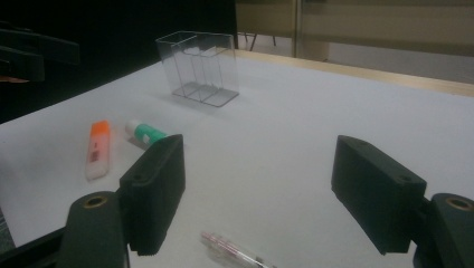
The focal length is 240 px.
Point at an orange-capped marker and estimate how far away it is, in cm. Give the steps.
Pixel: (97, 150)
Edges: (88, 149), (110, 151)
Apparent size = √((110 - 88)² + (151 - 149)²) = 22 px
Actual size ≈ 2.8 cm
Distance = focal length × actual size / apparent size = 240 × 2.8 / 22 = 30.5 cm
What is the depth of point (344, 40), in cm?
161.0
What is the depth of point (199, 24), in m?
1.434
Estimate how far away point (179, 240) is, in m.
0.217
